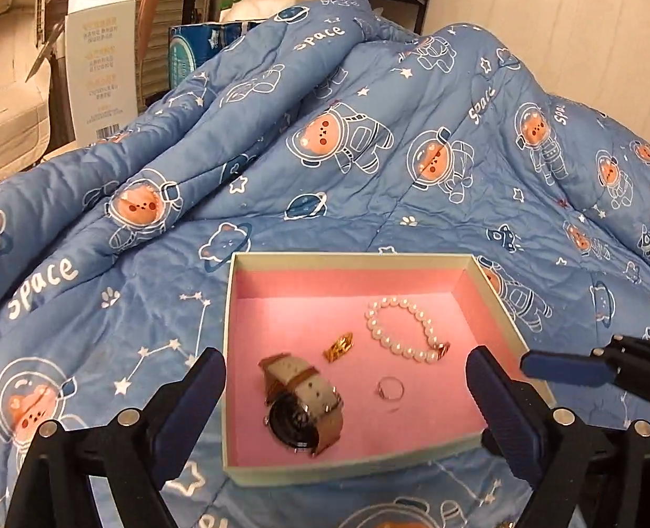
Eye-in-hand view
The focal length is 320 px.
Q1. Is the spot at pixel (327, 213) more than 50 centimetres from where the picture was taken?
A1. no

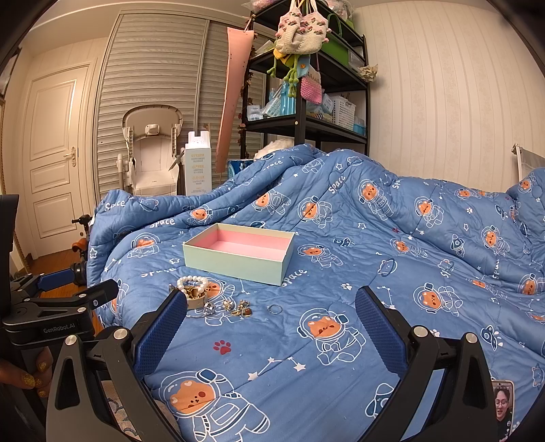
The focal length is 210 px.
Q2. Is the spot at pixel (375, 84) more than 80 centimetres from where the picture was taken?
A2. yes

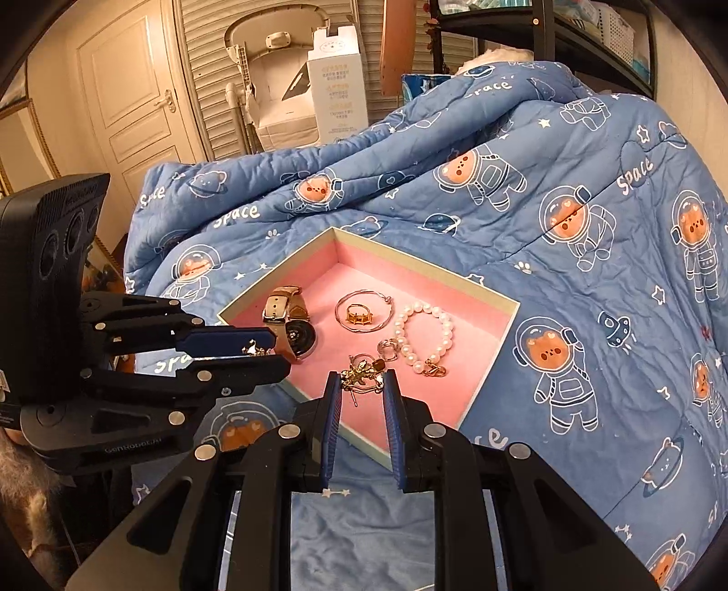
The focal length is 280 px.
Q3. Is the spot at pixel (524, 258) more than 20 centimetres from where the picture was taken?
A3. yes

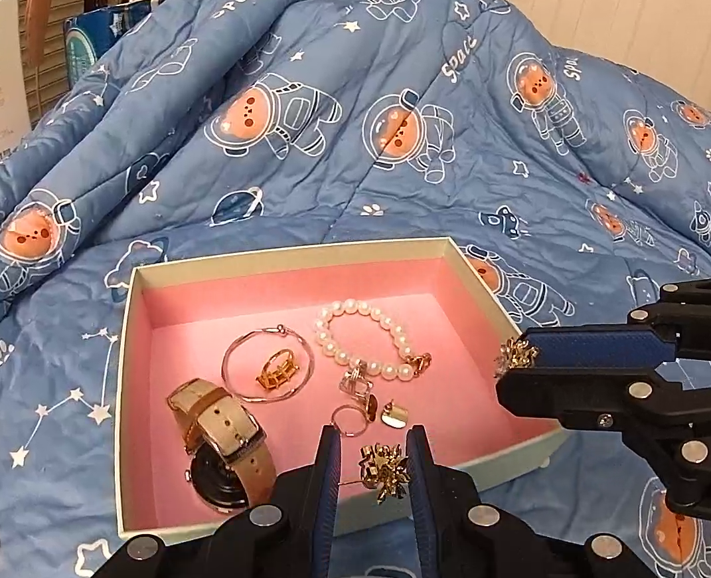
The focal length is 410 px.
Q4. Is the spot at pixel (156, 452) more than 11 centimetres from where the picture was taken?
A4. yes

